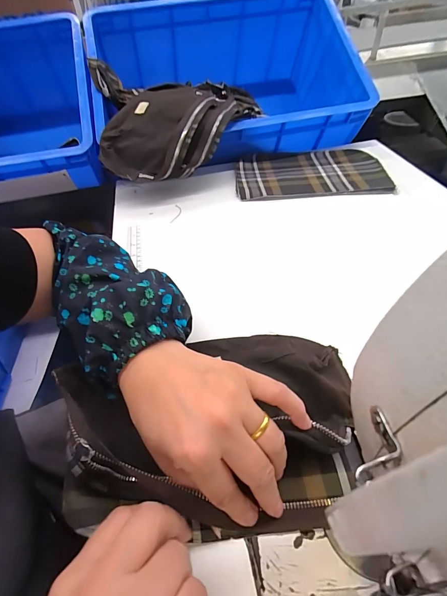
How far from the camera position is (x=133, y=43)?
64.4 cm

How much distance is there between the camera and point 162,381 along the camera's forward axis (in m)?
0.205

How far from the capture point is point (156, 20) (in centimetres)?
61.9

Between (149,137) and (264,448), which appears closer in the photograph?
(264,448)

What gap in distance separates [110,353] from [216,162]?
50.7 centimetres

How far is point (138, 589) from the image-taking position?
0.446ft

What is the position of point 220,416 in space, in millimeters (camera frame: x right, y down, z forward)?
(-3, 72, 181)

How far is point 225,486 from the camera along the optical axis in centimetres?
18.4

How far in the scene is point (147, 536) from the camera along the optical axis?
0.162 metres

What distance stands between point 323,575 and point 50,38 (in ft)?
2.948

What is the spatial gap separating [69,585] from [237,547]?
0.379 feet

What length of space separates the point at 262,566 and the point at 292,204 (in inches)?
18.51

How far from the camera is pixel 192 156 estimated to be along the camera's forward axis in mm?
496

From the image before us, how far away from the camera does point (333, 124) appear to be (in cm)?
60.3

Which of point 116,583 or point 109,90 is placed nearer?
point 116,583

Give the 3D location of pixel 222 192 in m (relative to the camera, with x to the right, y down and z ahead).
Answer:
(-0.005, -0.185, 0.531)

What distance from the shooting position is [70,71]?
24.54 inches

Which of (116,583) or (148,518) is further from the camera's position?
(148,518)

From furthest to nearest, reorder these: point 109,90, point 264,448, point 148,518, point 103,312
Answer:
point 109,90 > point 103,312 > point 264,448 > point 148,518

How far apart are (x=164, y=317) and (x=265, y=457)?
12.7cm

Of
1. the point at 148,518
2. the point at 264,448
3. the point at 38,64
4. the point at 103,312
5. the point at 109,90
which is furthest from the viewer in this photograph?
the point at 38,64

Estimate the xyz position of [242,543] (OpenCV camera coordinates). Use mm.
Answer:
(12, 174, 209)

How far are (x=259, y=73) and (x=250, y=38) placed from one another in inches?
3.55
